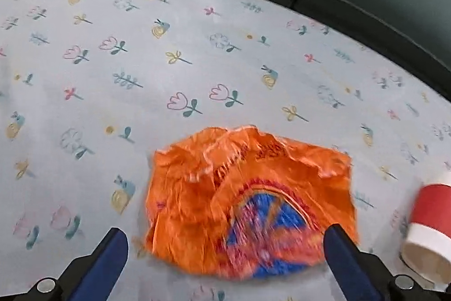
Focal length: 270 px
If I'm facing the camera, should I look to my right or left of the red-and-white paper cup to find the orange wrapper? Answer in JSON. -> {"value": "right"}
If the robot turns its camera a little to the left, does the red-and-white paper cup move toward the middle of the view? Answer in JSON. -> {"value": "no"}
